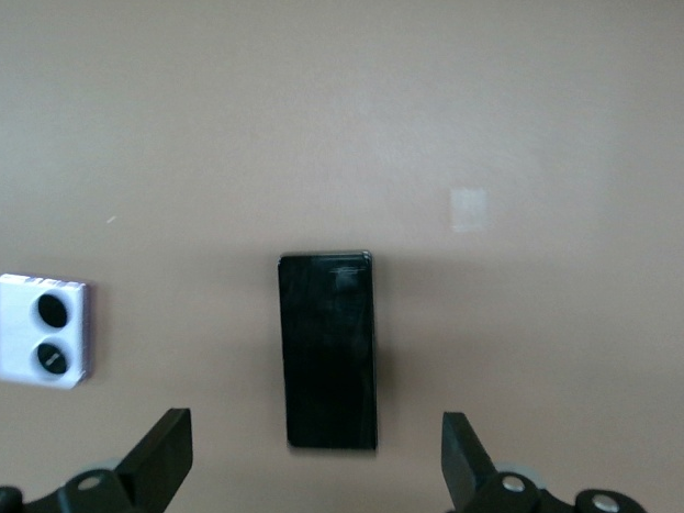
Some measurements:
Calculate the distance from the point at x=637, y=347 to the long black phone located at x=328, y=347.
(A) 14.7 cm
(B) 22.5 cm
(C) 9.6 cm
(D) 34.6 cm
B
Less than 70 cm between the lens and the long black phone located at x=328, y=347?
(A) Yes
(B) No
A
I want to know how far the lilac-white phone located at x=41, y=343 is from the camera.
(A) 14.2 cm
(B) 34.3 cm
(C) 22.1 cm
B
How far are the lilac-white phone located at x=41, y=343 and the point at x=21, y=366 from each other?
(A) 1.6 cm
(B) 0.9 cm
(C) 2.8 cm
C
